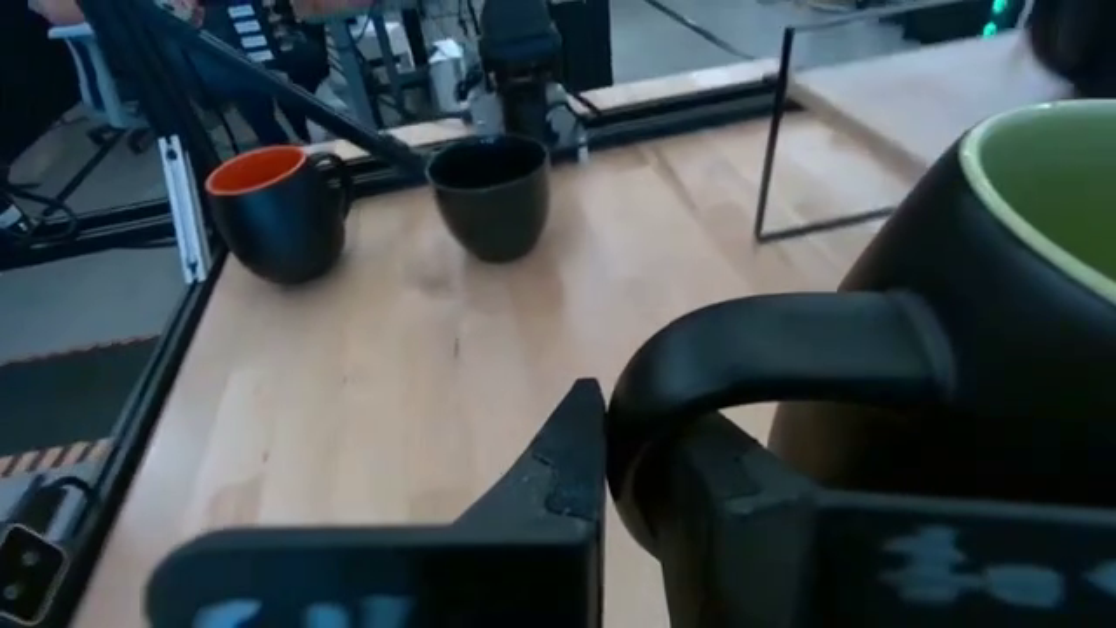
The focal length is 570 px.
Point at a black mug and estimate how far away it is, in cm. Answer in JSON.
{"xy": [281, 210], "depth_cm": 48.1}
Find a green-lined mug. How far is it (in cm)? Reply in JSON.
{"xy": [939, 365], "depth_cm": 7.8}
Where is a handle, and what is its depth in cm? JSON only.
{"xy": [850, 348], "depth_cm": 8.1}
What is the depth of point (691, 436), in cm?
8.1
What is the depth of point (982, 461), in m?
0.075
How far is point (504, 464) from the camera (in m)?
0.359
